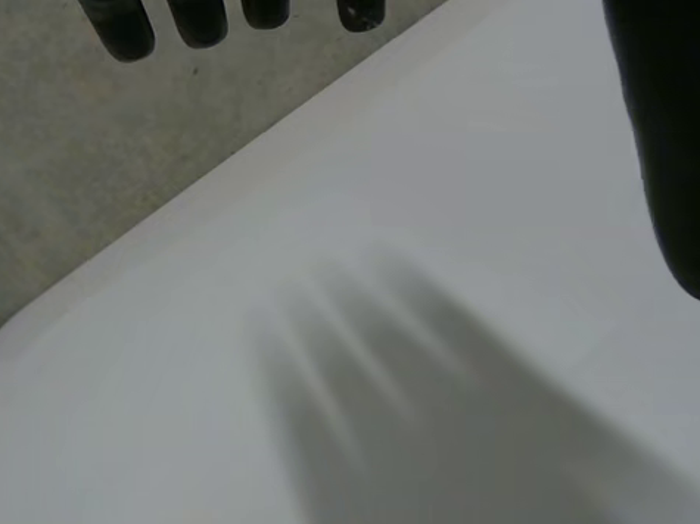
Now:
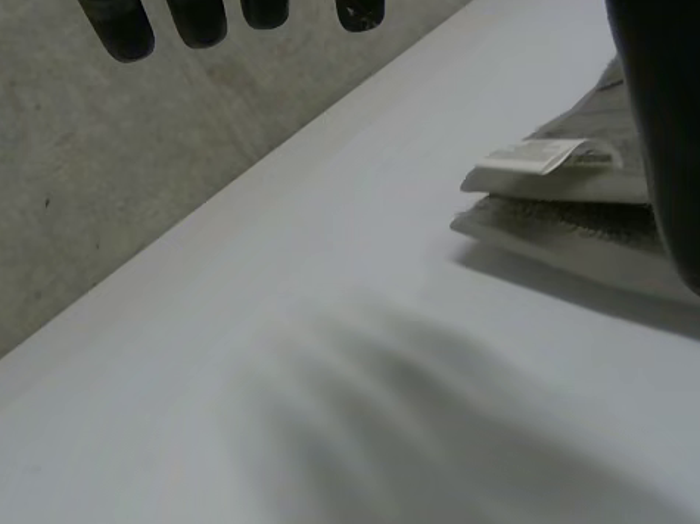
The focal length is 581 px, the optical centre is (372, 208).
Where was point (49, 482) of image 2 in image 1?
[230, 292]
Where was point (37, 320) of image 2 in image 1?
[184, 181]
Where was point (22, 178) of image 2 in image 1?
[174, 46]
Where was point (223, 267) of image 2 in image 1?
[369, 128]
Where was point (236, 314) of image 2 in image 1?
[392, 162]
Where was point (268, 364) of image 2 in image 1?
[437, 196]
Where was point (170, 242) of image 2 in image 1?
[304, 114]
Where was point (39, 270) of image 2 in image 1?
[186, 134]
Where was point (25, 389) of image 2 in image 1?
[186, 231]
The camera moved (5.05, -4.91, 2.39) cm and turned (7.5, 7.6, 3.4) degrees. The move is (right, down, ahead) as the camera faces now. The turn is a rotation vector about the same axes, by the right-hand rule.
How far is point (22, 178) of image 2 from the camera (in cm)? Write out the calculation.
In image 1: (174, 46)
Lens distortion: small
Corrected for the turn = (174, 46) rotated by (-7.5, -7.6, -3.4) degrees = (83, 133)
Disparity in x = 83 − 22 = 61 px
Pixels from centre = 83 − 372 = -289 px
Depth = (focal length × move right − pixels from centre × move ahead) ÷ disparity = (581 × 5.05 − (-289) × 2.39) ÷ 61 = (2934.05 − (-690.71)) ÷ 61 = 3624.76 ÷ 61 = 59.4 cm
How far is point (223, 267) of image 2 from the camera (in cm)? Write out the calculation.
In image 1: (369, 128)
Lens distortion: small
Corrected for the turn = (369, 128) rotated by (-7.5, -7.6, -3.4) degrees = (289, 207)
Disparity in x = 289 − 223 = 66 px
Pixels from centre = 289 − 372 = -83 px
Depth = (focal length × move right − pixels from centre × move ahead) ÷ disparity = (581 × 5.05 − (-83) × 2.39) ÷ 66 = (2934.05 − (-198.37)) ÷ 66 = 3132.42 ÷ 66 = 47.5 cm
